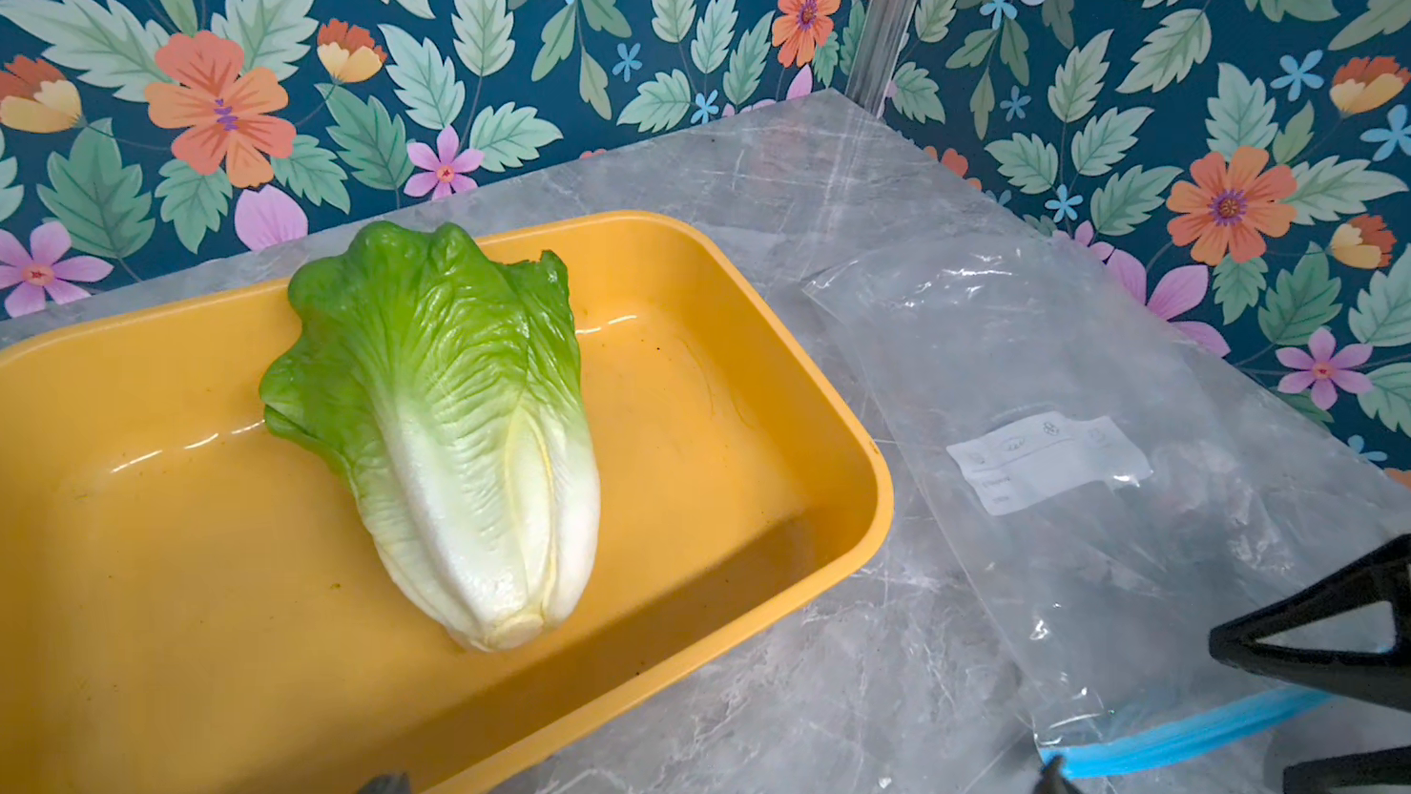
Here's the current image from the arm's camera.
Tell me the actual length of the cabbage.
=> 173 millimeters.
